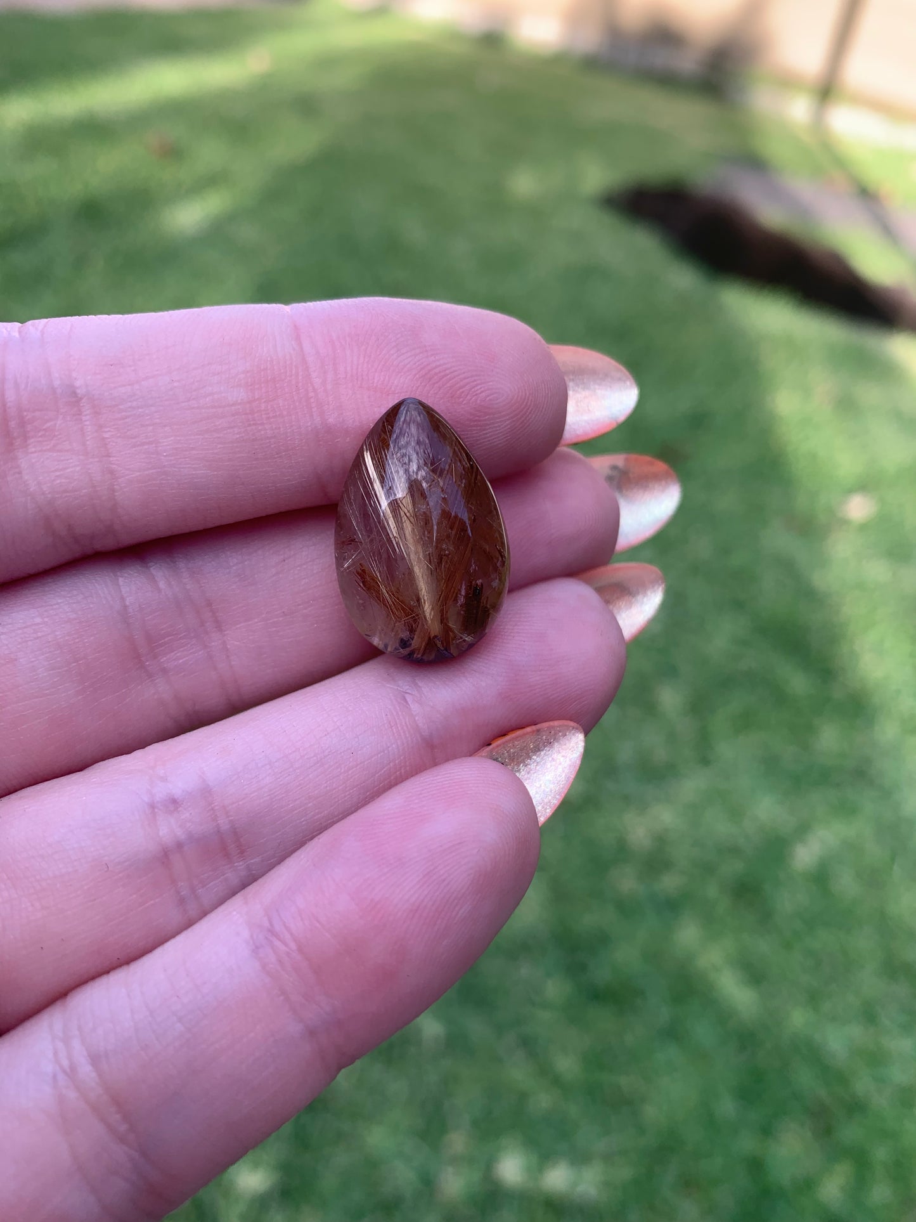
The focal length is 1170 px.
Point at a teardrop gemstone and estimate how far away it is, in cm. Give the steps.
Pixel: (420, 538)
Edge pixels: (406, 399), (433, 660)
Apparent size = sqrt((433 - 406)^2 + (660 - 399)^2) = 262 px
Physical size: about 2.5 cm
Depth = focal length * physical size / apparent size = 1170 * 2.5 / 262 = 11.2 cm
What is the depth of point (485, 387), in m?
0.117
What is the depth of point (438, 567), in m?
0.111
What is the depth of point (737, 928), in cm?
15.1
